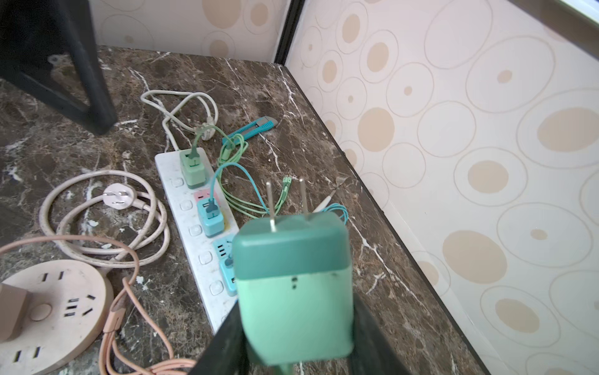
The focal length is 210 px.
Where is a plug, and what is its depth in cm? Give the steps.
Position in the image: (119, 196)
Opposite edges: (117, 209), (122, 184)
Size in pixels = √((122 − 117)² + (209 − 184)²) = 25 px
Physical size ≈ 3.5 cm
Distance = focal length × physical size / size in pixels = 210 × 3.5 / 25 = 29.4 cm
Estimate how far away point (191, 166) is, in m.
0.311
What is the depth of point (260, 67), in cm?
66.2
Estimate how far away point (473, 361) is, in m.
0.413
